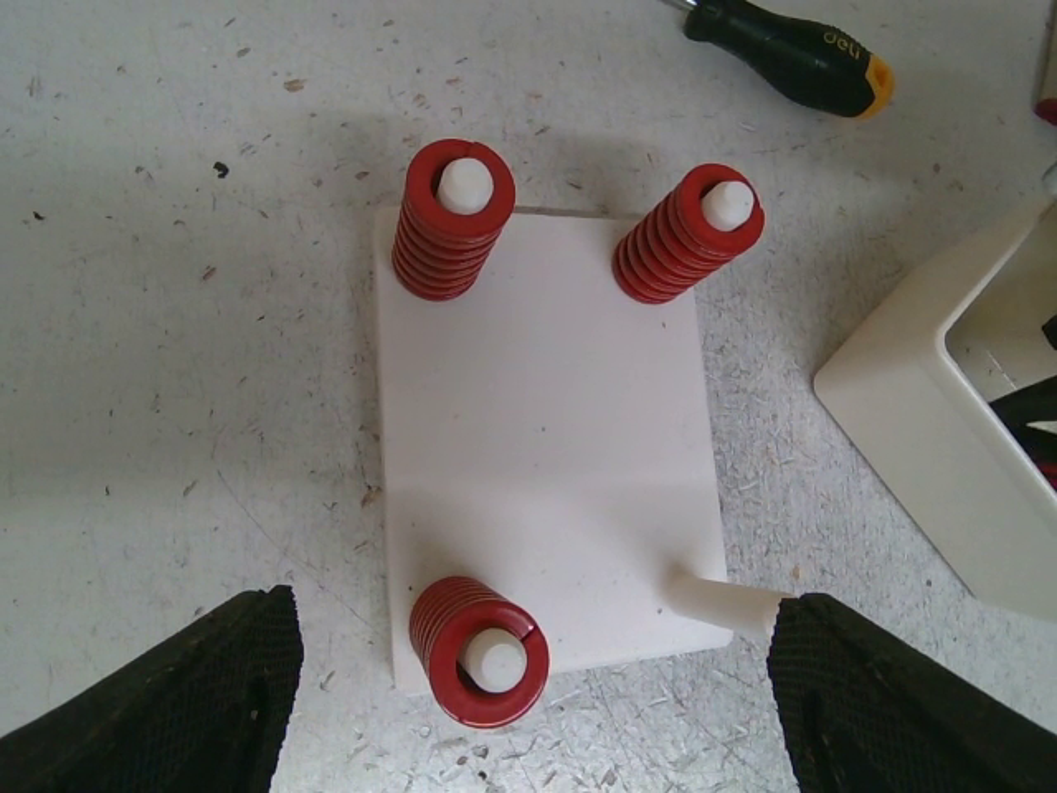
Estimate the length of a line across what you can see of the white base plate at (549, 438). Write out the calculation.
Actual size ≈ 15.9 cm
Edges: (528, 215), (563, 669)
Apparent size = √((563 - 528)² + (669 - 215)²) = 455 px
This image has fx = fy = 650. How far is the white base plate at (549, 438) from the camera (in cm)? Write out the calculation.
Depth = focal length × actual size / apparent size = 650 × 15.9 / 455 = 22.7 cm
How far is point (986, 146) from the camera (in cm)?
33.7
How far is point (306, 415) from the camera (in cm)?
21.3
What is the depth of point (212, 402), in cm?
20.6
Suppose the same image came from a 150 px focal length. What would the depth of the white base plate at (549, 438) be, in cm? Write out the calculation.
Depth = focal length × actual size / apparent size = 150 × 15.9 / 455 = 5.2 cm
